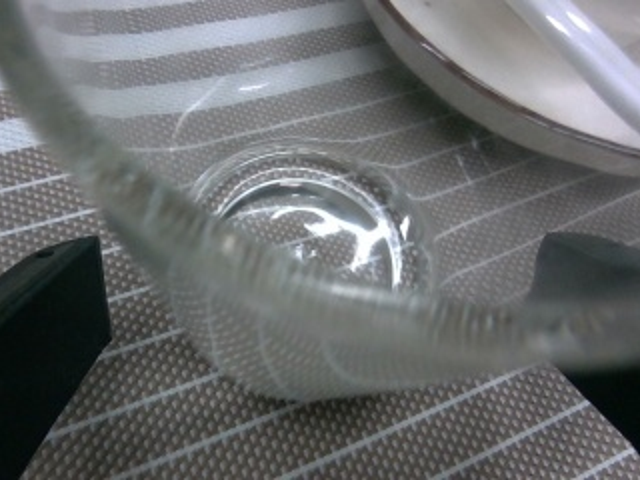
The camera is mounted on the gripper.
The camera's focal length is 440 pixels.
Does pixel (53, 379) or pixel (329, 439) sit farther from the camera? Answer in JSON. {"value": "pixel (329, 439)"}
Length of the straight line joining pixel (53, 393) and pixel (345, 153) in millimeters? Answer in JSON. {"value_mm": 96}
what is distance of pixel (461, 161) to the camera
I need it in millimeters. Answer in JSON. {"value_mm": 137}
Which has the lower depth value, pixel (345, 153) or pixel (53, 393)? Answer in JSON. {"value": "pixel (53, 393)"}
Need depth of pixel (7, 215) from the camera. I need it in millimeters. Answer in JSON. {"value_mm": 106}
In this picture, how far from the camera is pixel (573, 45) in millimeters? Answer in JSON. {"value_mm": 114}
